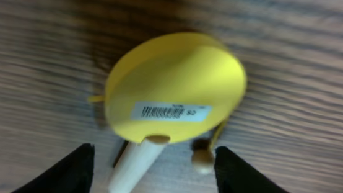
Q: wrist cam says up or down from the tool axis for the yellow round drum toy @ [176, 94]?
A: Up
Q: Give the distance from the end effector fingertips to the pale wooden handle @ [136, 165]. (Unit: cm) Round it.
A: Around 1 centimeter
